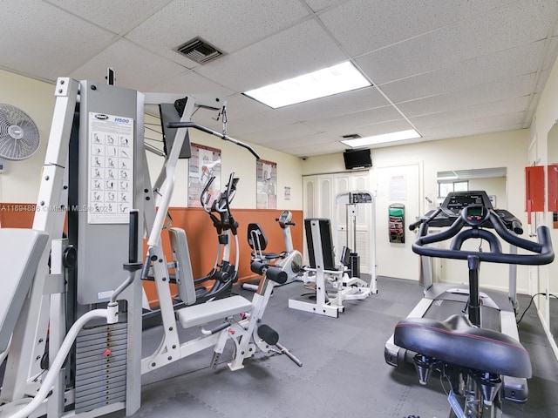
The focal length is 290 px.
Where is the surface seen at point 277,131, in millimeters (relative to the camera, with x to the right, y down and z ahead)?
(-21, -1214, 4508)

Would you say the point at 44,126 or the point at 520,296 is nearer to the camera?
the point at 44,126

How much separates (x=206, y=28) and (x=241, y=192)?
3147 millimetres

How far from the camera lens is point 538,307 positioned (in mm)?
3373

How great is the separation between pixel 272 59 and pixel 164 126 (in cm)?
111

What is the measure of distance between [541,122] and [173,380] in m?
4.25

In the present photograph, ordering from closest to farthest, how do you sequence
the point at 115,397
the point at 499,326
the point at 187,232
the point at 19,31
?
the point at 115,397, the point at 19,31, the point at 499,326, the point at 187,232

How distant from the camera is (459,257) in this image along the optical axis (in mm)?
1313

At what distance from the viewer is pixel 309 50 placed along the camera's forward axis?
2217 mm

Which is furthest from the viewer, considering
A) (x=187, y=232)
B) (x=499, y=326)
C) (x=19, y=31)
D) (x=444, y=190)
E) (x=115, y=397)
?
(x=444, y=190)

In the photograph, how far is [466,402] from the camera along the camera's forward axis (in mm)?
1203

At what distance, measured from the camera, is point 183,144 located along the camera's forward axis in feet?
6.30

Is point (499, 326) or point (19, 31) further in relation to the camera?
point (499, 326)

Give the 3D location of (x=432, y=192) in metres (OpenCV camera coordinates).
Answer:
(2.68, -0.28, 4.98)

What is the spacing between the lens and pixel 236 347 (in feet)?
7.28

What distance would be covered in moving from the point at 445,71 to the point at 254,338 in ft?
9.29

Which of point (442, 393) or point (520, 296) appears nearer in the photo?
point (442, 393)

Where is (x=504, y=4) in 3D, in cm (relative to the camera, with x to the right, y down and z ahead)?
(135, -123, 172)

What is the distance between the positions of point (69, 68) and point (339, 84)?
2.44 metres

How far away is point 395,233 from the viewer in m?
5.29

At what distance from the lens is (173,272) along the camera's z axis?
3.55 m

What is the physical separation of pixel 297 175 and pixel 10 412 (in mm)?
5719

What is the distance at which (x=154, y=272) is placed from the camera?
6.00ft
